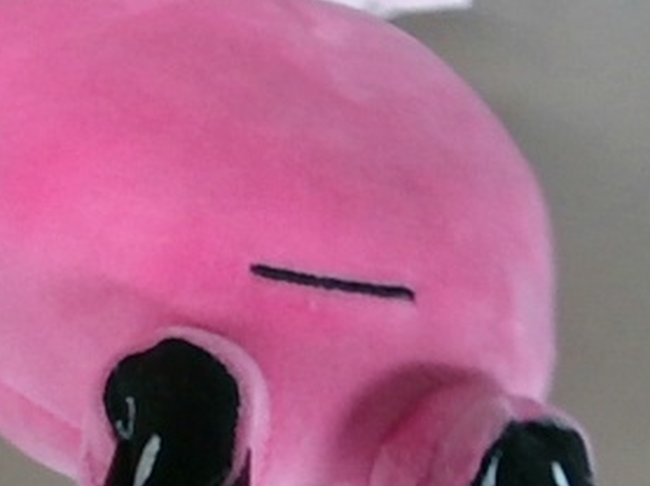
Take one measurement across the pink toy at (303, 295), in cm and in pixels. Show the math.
Real size ≈ 12.5 cm
Opposite edges: (32, 455), (524, 166)
Size in the image = √((524 − 32)² + (455 − 166)²) = 571 px
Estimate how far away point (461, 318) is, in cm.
17.9
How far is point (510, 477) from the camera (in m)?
0.151
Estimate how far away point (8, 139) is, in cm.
19.2
